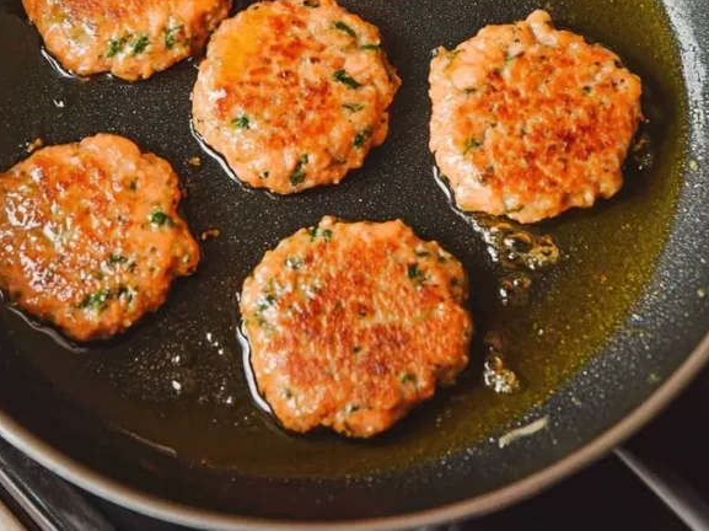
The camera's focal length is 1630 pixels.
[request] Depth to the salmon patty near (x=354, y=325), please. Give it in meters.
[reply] 0.517
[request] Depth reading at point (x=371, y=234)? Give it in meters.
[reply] 0.530
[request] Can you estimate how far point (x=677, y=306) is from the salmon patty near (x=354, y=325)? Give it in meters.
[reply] 0.104
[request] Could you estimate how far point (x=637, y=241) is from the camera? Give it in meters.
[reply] 0.536
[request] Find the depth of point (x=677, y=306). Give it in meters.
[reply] 0.524
